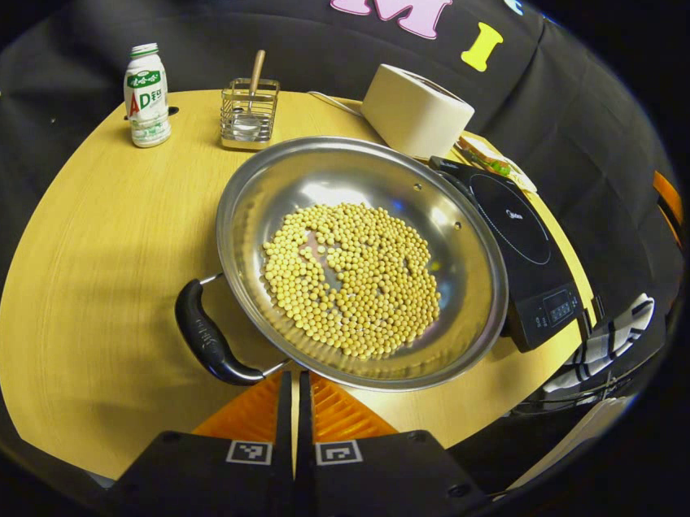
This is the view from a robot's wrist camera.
Q: What is the direct line distance between the spot at pixel (252, 179) and the spot at pixel (434, 77)? (in centimetres)
A: 86
Q: How much distance lies between the spot at pixel (185, 145) and the spot at pixel (487, 161), point to point? (in centimetres)
A: 64
Q: Is it the spot at pixel (215, 198) or the spot at pixel (434, 77) that's farther from the camera?
A: spot at pixel (434, 77)
Q: Please estimate how far the spot at pixel (163, 362) lies from the spot at pixel (425, 211). (in centimetres)
A: 34
